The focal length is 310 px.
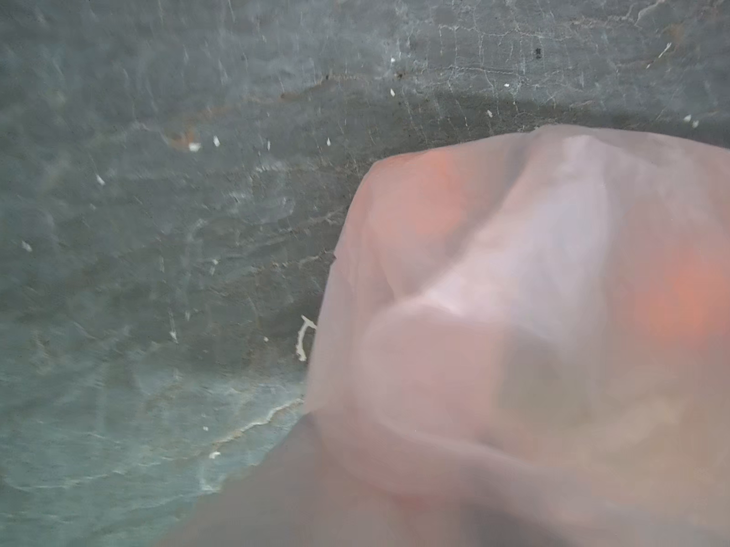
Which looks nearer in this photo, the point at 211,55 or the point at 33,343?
the point at 33,343

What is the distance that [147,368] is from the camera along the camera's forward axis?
192 millimetres

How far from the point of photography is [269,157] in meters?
0.21

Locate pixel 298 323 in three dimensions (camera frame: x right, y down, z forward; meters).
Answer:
(-0.041, 0.029, 0.196)

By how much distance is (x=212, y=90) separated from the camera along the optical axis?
0.21m

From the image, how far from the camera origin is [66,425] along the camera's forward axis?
188 mm

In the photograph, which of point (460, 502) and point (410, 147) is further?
point (410, 147)

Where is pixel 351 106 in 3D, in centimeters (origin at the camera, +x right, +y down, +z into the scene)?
(-0.9, -11.0, 21.3)

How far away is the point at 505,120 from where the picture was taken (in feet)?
0.70

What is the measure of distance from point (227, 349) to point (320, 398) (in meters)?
0.06

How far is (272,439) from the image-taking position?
0.19m

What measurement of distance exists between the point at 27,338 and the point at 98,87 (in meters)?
0.15

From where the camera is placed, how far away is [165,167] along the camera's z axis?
0.674 feet

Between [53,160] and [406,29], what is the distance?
0.819ft

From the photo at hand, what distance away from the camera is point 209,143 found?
208 millimetres

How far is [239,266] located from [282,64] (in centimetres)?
13.5
